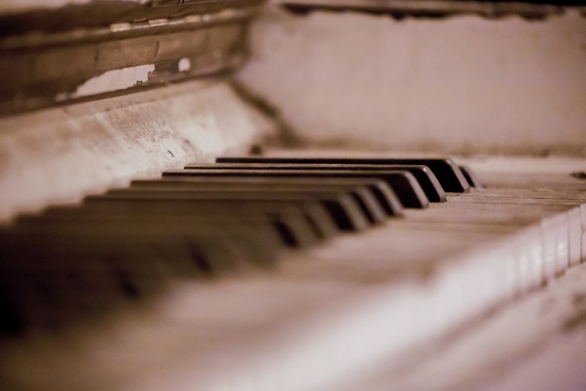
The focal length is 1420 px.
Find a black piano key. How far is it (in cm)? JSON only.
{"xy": [329, 200], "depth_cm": 47.1}
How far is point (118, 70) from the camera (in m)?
0.581
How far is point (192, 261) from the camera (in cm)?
41.4
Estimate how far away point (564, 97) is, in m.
0.705
